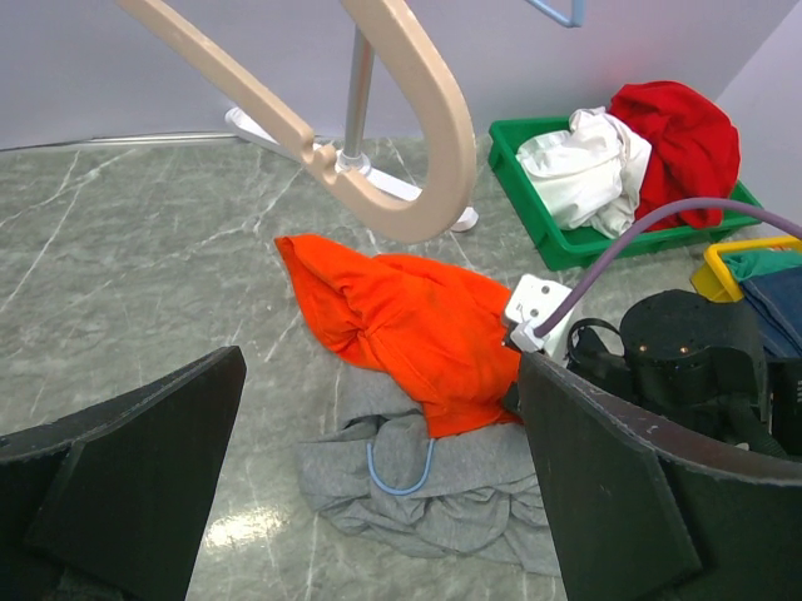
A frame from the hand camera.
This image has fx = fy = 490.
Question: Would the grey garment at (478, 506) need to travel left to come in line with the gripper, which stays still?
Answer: Yes

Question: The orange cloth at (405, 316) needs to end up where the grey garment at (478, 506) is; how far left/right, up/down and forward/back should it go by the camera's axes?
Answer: Right: 6.2cm, down: 16.3cm and back: 6.2cm

